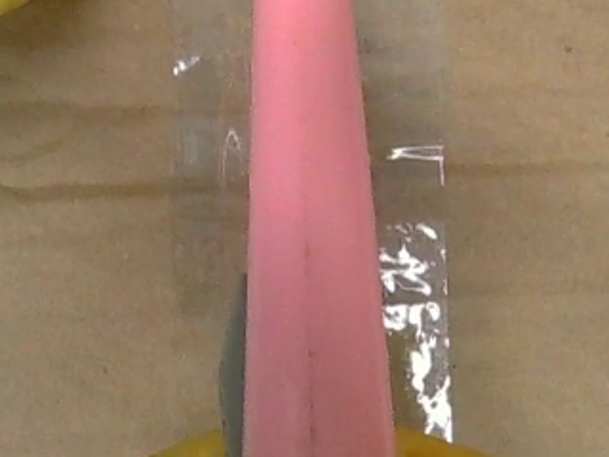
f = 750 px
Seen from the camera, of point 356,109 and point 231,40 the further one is point 231,40.
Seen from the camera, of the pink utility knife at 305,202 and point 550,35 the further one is point 550,35.
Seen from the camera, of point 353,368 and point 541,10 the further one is point 541,10.
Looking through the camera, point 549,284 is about 12.1 centimetres away.
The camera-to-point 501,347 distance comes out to 12.1 centimetres.
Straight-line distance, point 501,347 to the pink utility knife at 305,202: 6.5 centimetres.
